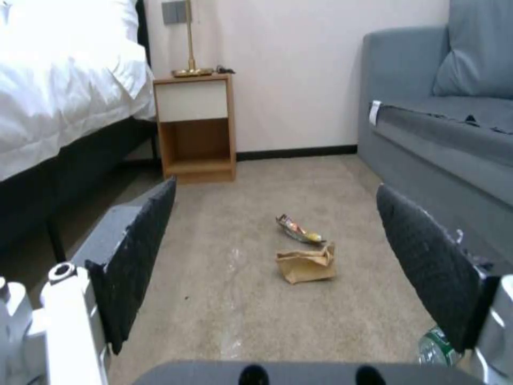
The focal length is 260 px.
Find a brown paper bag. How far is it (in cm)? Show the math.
Pixel: (300, 266)
Edges: (280, 269), (332, 260)
Apparent size = √((332 - 280)² + (269 - 260)²) = 53 px
Real size ≈ 15.9 cm
Depth = focal length × real size / apparent size = 260 × 15.9 / 53 = 78.0 cm
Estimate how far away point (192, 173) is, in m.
1.483
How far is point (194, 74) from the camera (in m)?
1.372
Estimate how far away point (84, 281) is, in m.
0.082
